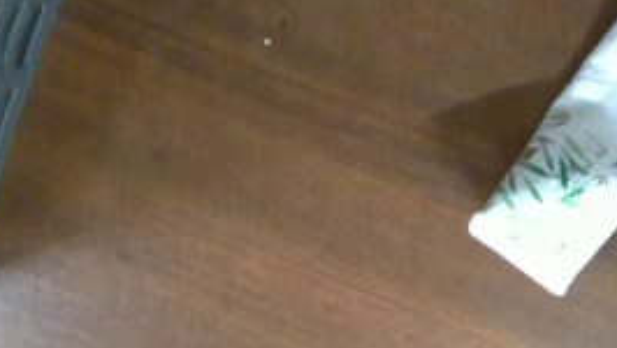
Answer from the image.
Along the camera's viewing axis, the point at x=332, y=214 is 0.37 m out.
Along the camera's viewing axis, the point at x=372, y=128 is 0.36 m out.
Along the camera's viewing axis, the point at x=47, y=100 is 0.38 m out.
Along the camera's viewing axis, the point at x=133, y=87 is 0.37 m out.
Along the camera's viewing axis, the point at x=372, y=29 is 0.35 m out.
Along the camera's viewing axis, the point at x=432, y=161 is 0.36 m out.
